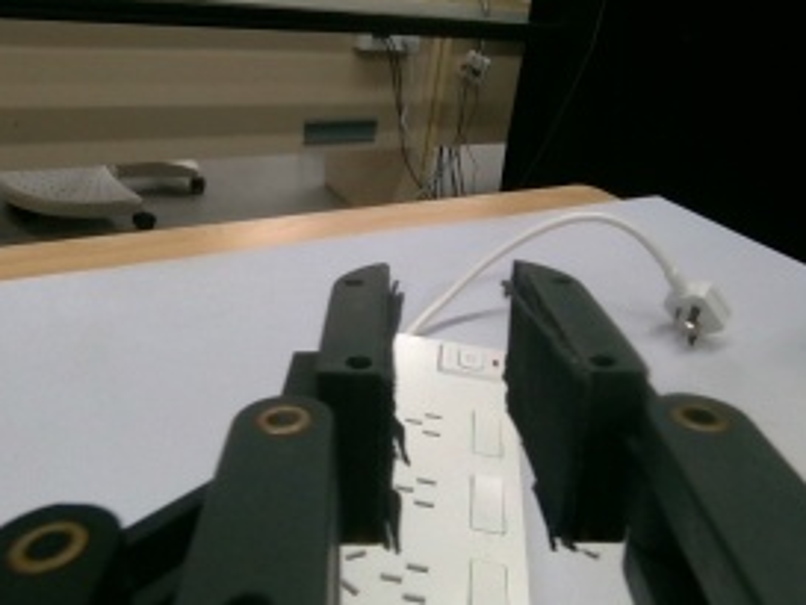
What's farther from the viewpoint: the power strip at (441, 585) or the plug at (695, 302)? Answer in JSON. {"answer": "plug"}
Next, the distance between the plug at (695, 302) and the power strip at (441, 585). Measure in cm. Answer in JSON. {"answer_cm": 29.6}
How broad is the plug at (695, 302) (cm)? Answer in JSON. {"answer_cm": 3.5}
